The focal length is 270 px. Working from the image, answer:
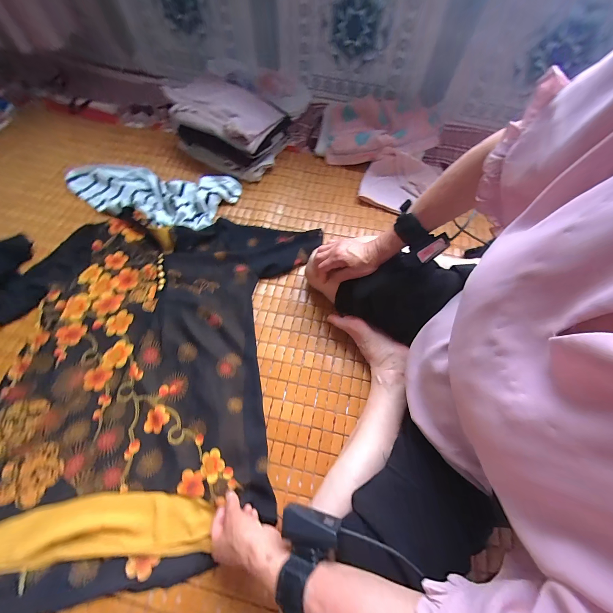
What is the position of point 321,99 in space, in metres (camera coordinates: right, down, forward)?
(0.047, -0.660, 0.853)

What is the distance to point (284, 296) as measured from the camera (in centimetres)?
61.3

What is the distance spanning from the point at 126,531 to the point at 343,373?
1.408 ft

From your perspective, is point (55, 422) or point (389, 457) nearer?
point (389, 457)

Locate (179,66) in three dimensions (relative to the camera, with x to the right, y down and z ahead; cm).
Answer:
(-45.0, -85.0, 94.4)

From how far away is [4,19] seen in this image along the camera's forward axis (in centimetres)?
78.6

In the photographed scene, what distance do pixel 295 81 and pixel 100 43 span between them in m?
0.685

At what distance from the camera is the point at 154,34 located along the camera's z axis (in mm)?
859

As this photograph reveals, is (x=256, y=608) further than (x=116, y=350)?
No

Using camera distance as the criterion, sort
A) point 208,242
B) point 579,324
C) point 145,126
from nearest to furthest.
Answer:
point 579,324 → point 208,242 → point 145,126

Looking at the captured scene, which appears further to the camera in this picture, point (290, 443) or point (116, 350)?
point (116, 350)

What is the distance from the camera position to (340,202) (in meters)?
0.739

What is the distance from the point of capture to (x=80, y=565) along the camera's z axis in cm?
39.6

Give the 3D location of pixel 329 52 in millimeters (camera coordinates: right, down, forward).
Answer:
(65, -730, 765)

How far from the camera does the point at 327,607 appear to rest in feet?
0.832

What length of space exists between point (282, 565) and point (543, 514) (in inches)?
10.46

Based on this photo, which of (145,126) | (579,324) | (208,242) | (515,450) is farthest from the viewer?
(145,126)

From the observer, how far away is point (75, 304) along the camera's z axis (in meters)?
0.579

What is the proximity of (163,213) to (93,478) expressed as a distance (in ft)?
1.879

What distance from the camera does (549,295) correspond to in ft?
0.640

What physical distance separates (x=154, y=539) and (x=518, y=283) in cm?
58.8

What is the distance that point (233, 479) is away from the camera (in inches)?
17.06

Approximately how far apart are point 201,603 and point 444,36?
47.88 inches
